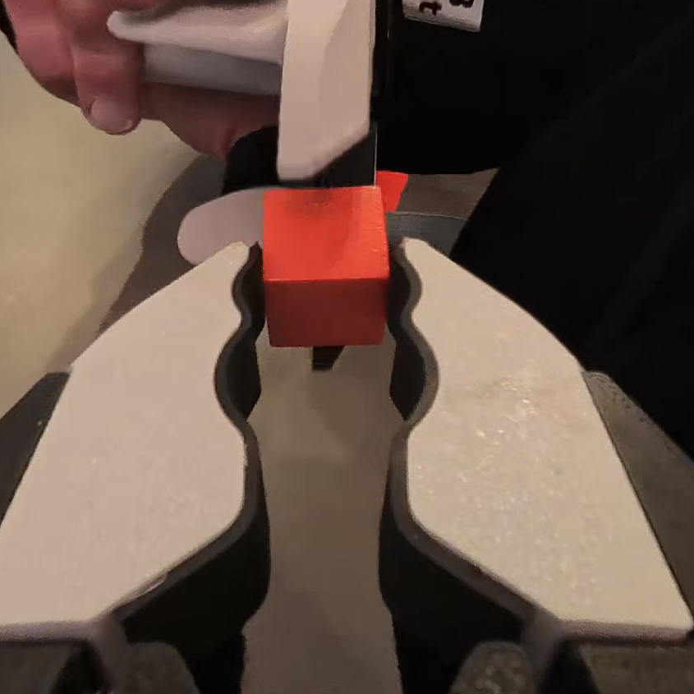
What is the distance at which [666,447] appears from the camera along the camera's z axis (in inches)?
3.28

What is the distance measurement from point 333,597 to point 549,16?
0.25m

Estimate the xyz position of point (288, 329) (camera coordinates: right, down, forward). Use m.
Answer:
(-0.013, -0.004, 0.136)

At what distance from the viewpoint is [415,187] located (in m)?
0.64

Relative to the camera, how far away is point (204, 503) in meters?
0.07

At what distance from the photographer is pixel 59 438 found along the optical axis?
0.268 ft

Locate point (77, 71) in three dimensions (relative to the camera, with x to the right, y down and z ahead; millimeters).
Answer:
(-79, -81, 184)

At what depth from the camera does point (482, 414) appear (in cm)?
8.7

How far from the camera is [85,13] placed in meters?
0.17

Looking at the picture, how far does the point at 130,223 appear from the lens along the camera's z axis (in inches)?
15.34

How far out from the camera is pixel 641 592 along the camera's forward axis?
68mm

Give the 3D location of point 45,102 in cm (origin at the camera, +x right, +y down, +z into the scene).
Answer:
(-20.4, -16.7, 42.8)

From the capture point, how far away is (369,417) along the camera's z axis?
0.38m
